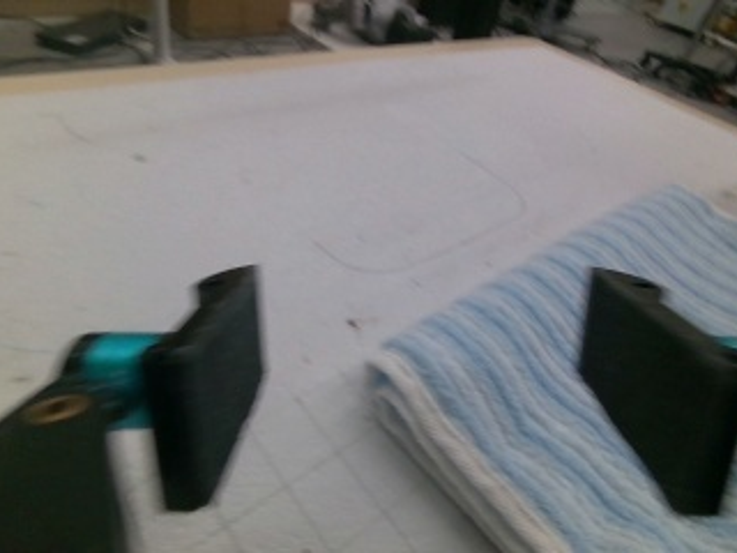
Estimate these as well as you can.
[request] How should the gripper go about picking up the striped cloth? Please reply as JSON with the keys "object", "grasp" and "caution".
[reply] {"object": "folded blue-and-white striped cloth", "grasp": "pinch the folded edge between the two jaws, taking all the layers together", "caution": "lift slowly, since the soft fabric can unfold or slip"}
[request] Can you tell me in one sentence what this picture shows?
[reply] A robot gripper's two dark jaws are open above a white, marked-up tabletop with a folded blue-and-white striped towel on it, and a cluttered floor is visible in the background.
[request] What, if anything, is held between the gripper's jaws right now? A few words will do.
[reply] Nothing; the jaws are open.
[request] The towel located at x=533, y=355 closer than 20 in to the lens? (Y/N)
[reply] Y
